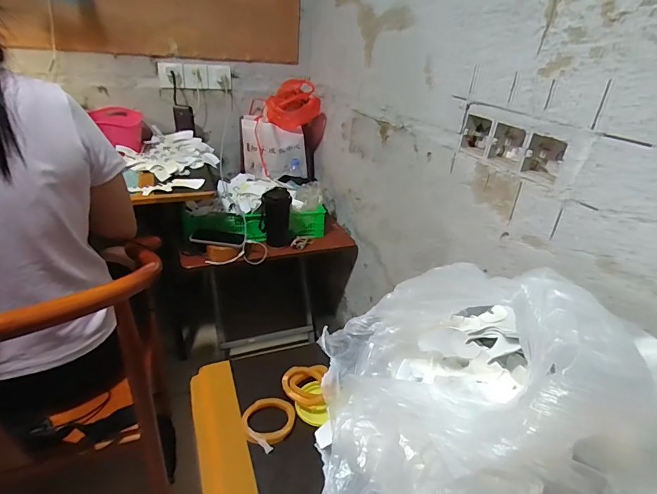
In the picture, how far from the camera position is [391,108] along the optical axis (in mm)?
1139

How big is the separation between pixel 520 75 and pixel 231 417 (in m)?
0.733

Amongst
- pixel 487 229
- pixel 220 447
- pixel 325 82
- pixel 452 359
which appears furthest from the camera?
pixel 325 82

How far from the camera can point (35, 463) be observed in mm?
722

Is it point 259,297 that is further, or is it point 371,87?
point 259,297

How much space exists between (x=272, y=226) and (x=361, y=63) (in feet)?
1.950

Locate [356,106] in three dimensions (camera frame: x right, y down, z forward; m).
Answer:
(0.093, -0.469, 1.326)

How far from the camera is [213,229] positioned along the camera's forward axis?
1269 millimetres

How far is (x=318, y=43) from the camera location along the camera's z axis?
5.139 feet

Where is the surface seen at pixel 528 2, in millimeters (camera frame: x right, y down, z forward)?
(345, -422, 684)

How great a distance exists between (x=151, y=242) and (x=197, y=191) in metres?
0.222

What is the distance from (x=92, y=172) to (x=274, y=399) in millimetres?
532

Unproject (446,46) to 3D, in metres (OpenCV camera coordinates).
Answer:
(0.266, -0.450, 0.891)

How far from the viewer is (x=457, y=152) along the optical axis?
2.919ft

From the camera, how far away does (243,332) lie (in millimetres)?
1705

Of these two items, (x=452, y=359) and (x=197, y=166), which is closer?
(x=452, y=359)

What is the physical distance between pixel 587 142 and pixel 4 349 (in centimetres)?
102.6

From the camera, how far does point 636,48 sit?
542 mm

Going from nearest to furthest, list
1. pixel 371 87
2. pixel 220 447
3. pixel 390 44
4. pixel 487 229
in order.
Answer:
pixel 220 447
pixel 487 229
pixel 390 44
pixel 371 87

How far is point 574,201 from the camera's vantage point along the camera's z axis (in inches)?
25.31

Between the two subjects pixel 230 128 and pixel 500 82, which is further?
pixel 230 128

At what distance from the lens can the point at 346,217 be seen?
147.9 centimetres

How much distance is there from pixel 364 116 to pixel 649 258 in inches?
35.73
